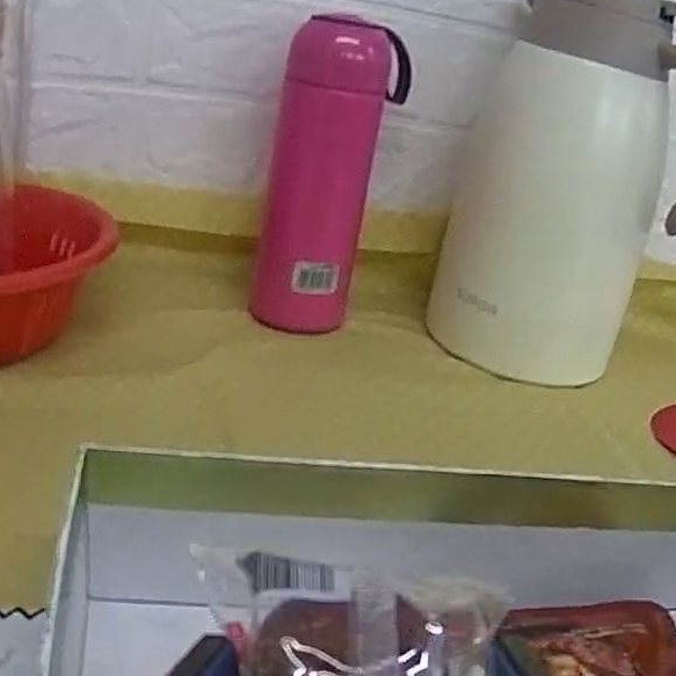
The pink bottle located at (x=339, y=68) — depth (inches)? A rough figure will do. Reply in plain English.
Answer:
The pink bottle located at (x=339, y=68) lies at roughly 18 inches from the camera.
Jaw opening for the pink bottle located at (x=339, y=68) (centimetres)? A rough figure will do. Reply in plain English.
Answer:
A grasp on the pink bottle located at (x=339, y=68) requires a jaw opening of about 6 centimetres.
